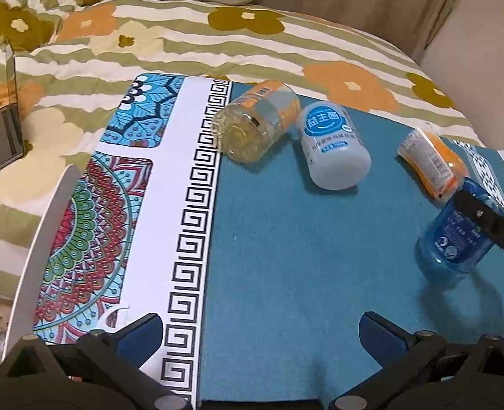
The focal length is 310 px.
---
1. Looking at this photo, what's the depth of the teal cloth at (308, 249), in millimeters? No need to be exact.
260 millimetres
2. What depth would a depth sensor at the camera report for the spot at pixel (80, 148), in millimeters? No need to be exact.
527 millimetres
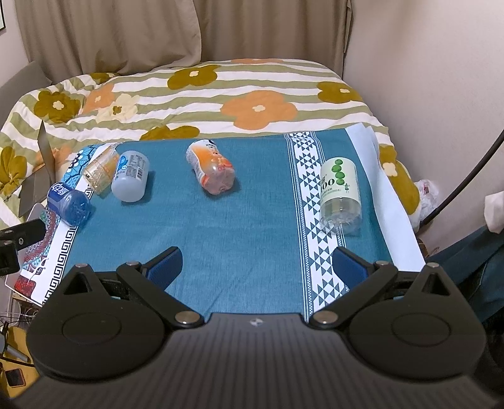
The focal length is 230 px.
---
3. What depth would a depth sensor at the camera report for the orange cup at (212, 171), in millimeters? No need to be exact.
347 millimetres
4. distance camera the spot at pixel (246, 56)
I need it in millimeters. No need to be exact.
1300 millimetres
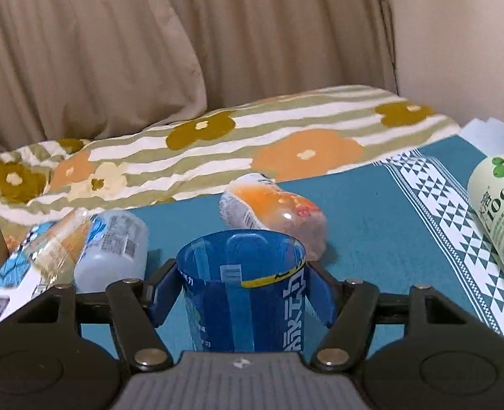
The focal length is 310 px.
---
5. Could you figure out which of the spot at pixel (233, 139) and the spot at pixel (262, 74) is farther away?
the spot at pixel (262, 74)
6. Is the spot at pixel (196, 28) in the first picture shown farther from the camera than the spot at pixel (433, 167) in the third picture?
yep
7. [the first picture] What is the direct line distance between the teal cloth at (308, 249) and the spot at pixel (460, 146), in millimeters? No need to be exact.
381 millimetres
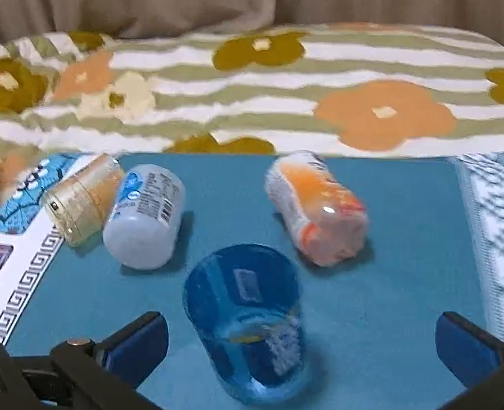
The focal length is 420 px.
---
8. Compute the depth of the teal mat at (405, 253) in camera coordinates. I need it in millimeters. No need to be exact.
326 millimetres
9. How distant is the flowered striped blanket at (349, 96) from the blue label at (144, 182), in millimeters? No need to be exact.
665 millimetres
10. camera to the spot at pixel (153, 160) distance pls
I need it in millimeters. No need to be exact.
493 millimetres
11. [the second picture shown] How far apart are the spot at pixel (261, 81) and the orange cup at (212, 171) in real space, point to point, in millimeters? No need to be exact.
828 millimetres
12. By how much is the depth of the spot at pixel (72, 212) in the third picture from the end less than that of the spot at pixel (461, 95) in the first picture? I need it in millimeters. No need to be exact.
709 millimetres
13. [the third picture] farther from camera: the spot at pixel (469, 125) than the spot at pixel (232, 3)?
nope
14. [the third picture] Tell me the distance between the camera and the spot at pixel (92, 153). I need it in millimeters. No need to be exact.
1133 millimetres
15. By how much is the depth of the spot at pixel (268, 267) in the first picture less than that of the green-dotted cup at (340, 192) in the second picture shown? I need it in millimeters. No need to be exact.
68 millimetres
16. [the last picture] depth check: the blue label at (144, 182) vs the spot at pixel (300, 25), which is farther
the spot at pixel (300, 25)
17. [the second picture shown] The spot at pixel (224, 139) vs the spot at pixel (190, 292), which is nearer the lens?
the spot at pixel (190, 292)
